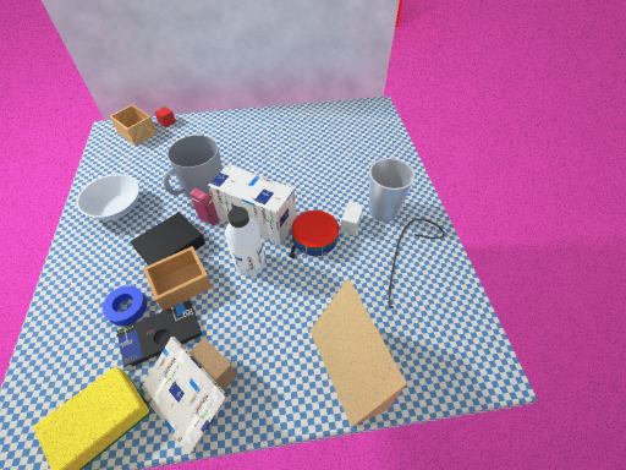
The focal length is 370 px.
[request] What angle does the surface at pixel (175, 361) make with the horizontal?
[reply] 39°
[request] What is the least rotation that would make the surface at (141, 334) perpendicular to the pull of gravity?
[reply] 0°
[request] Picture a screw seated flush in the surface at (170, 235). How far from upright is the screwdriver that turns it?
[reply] 0°
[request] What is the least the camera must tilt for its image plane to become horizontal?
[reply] 37°
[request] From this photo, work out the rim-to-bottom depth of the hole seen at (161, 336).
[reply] 0.6 centimeters
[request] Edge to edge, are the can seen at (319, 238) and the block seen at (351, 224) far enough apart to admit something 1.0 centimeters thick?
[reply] no
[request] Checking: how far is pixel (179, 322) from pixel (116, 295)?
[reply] 11.5 centimeters
